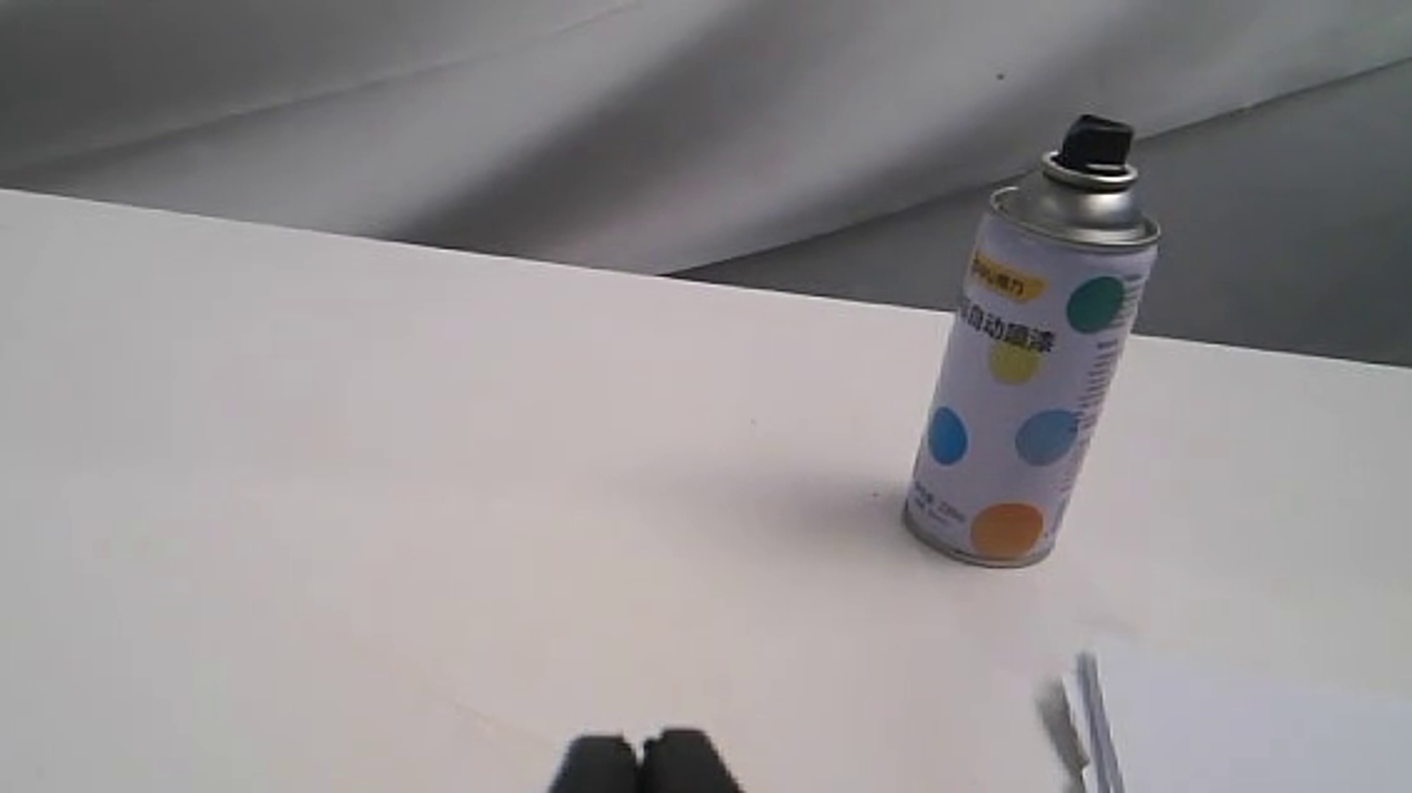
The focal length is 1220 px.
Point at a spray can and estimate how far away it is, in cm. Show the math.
Location: (1066, 248)
Edge pixels: (957, 557), (1110, 119)
Apparent size = √((1110 - 957)² + (557 - 119)²) = 464 px
Real size ≈ 16.2 cm
Depth = focal length · real size / apparent size = 1220 · 16.2 / 464 = 42.6 cm
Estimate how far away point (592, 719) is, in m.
0.381
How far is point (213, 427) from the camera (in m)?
0.511
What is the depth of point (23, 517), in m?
0.448
